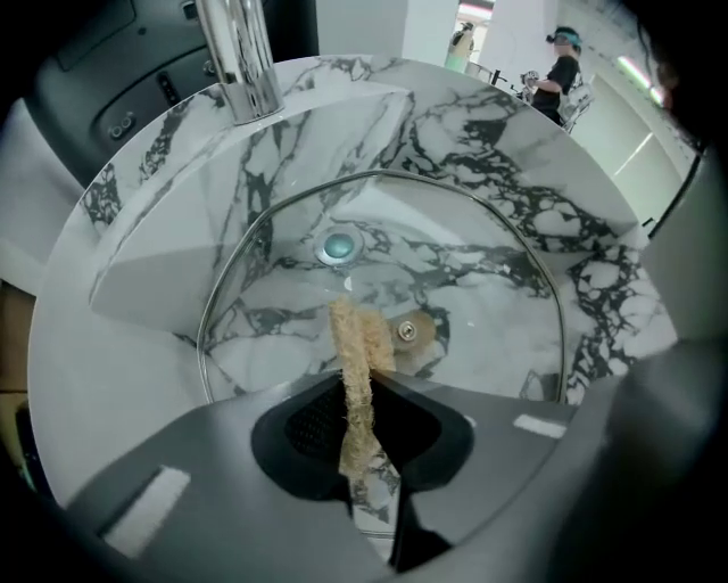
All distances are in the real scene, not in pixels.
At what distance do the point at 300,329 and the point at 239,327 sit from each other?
0.07m

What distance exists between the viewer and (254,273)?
0.17 metres

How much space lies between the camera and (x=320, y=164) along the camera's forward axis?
145mm

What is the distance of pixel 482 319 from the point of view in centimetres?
16.7

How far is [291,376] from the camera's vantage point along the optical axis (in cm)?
14.7

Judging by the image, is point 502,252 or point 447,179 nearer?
point 502,252

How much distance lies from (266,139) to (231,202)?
0.174 feet

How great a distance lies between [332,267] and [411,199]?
0.16 metres

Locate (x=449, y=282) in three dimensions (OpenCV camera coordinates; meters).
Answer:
(0.103, -0.007, 0.183)

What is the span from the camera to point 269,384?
143mm

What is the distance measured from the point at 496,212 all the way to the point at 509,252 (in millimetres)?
100

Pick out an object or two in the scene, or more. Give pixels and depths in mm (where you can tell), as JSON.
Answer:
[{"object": "drain", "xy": [338, 246], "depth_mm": 199}, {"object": "chrome faucet", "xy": [239, 57]}, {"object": "glass lid", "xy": [484, 297]}]

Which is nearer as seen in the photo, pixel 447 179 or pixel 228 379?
pixel 228 379

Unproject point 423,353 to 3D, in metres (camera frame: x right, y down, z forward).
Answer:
(0.062, 0.063, 0.156)

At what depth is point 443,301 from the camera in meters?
0.17

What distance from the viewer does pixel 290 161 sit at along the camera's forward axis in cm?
11.9

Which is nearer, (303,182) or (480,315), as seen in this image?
(303,182)

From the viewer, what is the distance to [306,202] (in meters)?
0.17
